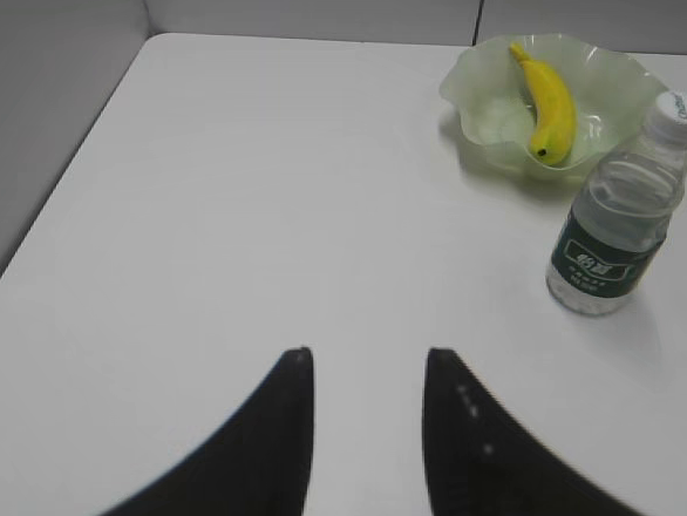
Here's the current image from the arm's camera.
- camera to the plate seen at (614,76) longer than camera to pixel (358,259)? True or false?
- True.
- Estimate the depth separation of pixel (239,19) relative to pixel (490,386). No need to be exact. Answer in a sentence.
- My estimate is 29 cm.
- Figure out the depth difference between pixel (666,287) and the closer pixel (646,443)
No need to be exact. Answer in a sentence.
- That's about 8 cm.
- In this picture, how far from the camera is pixel (576,357)? No need to be exact. Tell me briefly.
- Around 41 cm.
- distance camera pixel (675,371)
No need to be exact. Tell me briefly.
- About 40 cm.
- How far is pixel (646,443) located from the plate seen at (614,76)? No need to be exact. Tell me briefly.
- Somewhere around 37 cm.
- How far apart, point to point, are pixel (675,371) and pixel (666,287)? No need to be exact. Answer in a sentence.
- The distance is about 8 cm.
